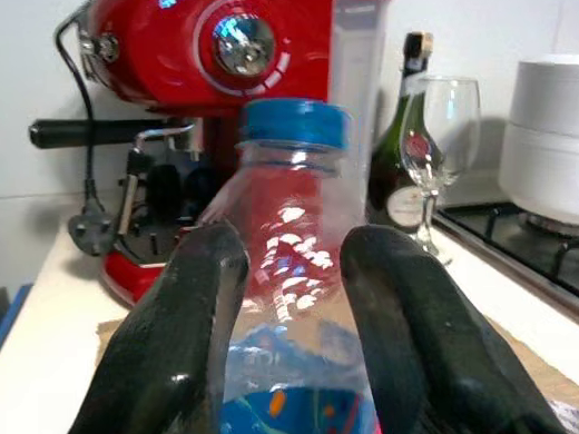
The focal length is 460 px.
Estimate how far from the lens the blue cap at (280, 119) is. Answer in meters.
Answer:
0.132 meters
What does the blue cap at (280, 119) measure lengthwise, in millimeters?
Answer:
31 millimeters
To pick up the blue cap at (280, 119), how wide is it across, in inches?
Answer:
0.5 inches
